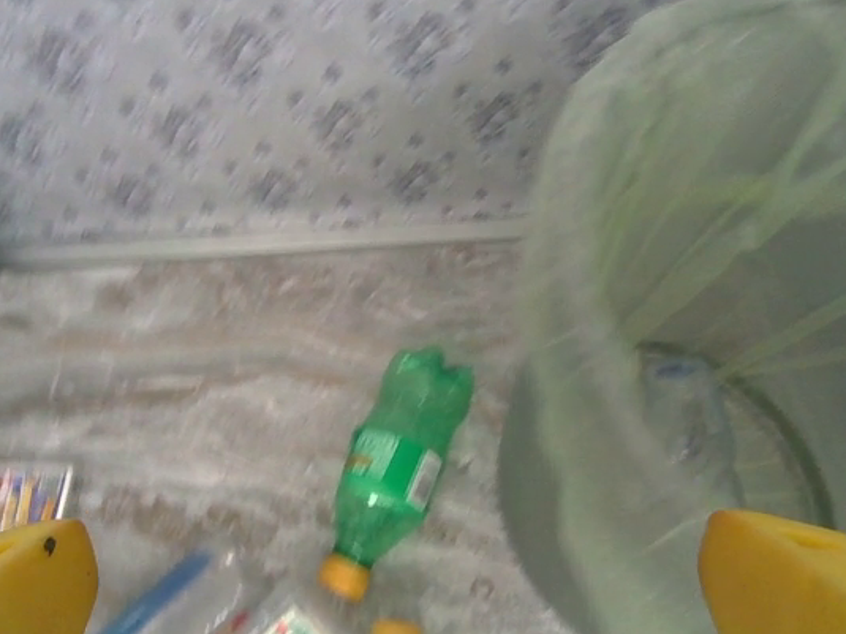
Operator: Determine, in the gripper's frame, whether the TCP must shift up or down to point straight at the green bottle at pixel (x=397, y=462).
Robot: down
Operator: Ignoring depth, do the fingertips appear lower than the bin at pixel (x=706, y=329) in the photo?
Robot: yes
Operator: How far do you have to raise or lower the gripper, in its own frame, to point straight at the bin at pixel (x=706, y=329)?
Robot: down: 112 millimetres
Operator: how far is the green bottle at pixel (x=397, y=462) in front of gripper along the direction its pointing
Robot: approximately 226 millimetres
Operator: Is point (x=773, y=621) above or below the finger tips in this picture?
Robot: below
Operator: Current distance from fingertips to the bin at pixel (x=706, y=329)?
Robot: approximately 377 millimetres
